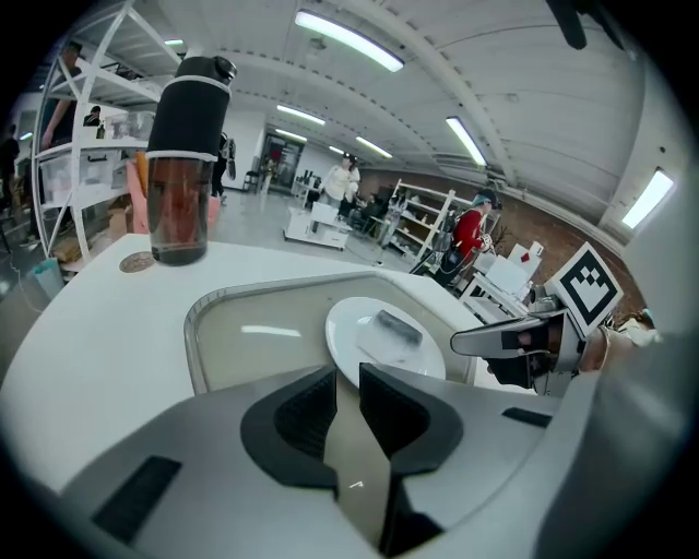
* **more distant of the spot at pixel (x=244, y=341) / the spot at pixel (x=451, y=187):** the spot at pixel (x=451, y=187)
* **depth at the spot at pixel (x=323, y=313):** 0.2 m
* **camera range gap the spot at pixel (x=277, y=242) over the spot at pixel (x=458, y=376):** 2.0 m
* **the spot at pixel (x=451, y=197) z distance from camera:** 3.2 m
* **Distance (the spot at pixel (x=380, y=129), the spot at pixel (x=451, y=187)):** 2.3 m
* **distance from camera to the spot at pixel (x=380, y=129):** 3.3 m
